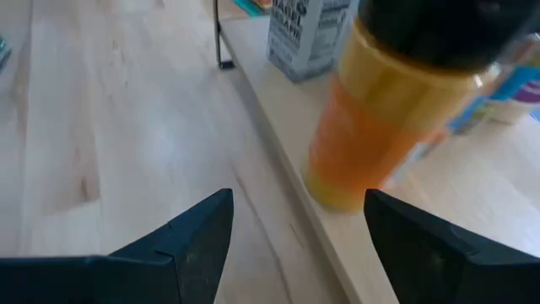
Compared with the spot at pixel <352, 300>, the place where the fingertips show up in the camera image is higher.
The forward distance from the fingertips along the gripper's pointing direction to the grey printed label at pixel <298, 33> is 8.8 centimetres.
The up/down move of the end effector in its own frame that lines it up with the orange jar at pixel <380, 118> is 3.5 centimetres up.
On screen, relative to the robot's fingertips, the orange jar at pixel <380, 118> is higher.
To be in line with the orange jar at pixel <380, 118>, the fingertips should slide 2.5 centimetres to the right.
